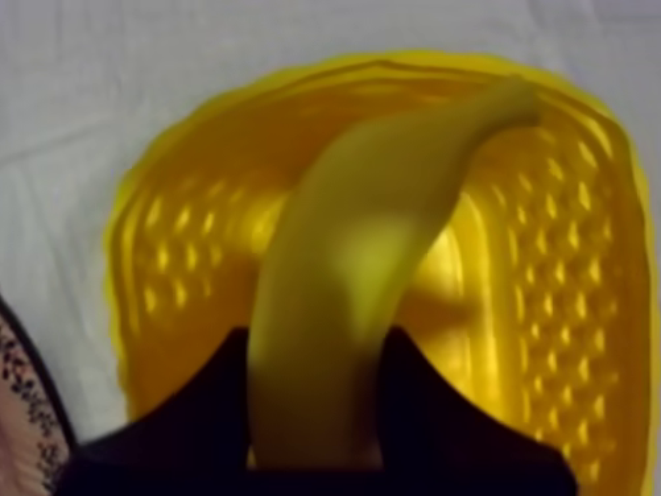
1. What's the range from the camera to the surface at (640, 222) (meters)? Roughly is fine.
The depth is 0.15m.
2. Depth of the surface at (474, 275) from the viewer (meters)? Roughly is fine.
It's roughly 0.26m from the lens.
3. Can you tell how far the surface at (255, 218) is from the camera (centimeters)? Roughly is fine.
It's roughly 25cm from the lens.
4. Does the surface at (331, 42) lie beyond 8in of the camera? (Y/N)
Y.
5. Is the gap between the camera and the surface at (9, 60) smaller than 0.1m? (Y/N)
N.
